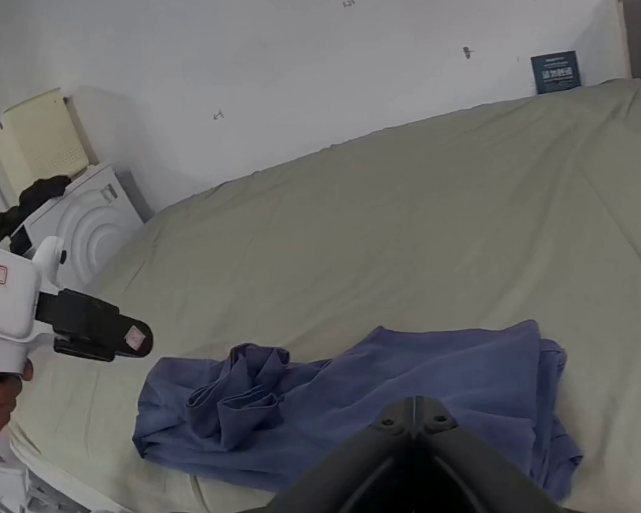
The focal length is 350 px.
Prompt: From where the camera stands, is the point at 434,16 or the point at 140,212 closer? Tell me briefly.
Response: The point at 434,16 is nearer.

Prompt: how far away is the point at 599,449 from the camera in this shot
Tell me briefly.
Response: About 0.163 m from the camera.

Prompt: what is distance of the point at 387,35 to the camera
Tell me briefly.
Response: Depth: 1.023 m.

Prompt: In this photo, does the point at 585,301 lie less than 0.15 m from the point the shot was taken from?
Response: nope

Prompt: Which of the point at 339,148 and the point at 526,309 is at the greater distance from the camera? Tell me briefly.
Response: Farther: the point at 339,148

